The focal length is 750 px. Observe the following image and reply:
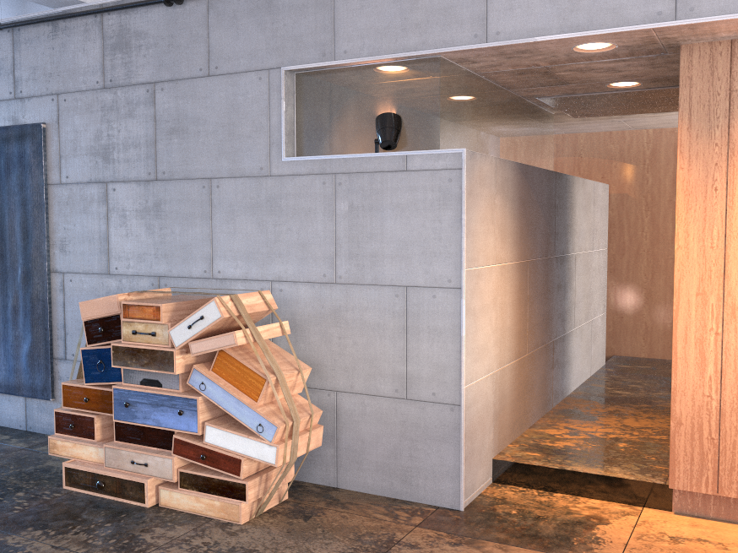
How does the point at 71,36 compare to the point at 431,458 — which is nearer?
the point at 431,458

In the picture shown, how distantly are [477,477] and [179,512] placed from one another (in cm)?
182

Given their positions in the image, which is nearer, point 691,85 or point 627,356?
point 691,85

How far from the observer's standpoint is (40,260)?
6.04 m

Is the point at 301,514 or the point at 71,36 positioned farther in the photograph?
the point at 71,36

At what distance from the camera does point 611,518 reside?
430 centimetres

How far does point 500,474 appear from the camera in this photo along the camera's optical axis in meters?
4.90

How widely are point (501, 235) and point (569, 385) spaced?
2.40 metres

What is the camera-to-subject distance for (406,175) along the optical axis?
449 cm

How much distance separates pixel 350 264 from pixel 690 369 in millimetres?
2110

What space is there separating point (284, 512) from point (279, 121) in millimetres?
2455

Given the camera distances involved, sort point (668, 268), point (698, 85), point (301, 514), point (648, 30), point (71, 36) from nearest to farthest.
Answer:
point (648, 30)
point (698, 85)
point (301, 514)
point (71, 36)
point (668, 268)

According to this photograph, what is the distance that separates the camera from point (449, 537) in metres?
4.07

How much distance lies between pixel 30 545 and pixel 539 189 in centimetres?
412

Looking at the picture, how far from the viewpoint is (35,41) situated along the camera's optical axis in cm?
597

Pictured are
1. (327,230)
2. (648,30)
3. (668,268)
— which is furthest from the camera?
(668,268)

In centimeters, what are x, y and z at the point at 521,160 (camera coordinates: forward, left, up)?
(593, -121, 92)

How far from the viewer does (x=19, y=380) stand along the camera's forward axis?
6.25 metres

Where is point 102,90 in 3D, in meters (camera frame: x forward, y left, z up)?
(5.65, 1.99, 1.39)

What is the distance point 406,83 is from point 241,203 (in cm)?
139

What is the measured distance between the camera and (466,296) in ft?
14.5

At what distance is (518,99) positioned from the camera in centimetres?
582

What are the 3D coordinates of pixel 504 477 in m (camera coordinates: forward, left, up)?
(4.89, -0.89, -1.32)
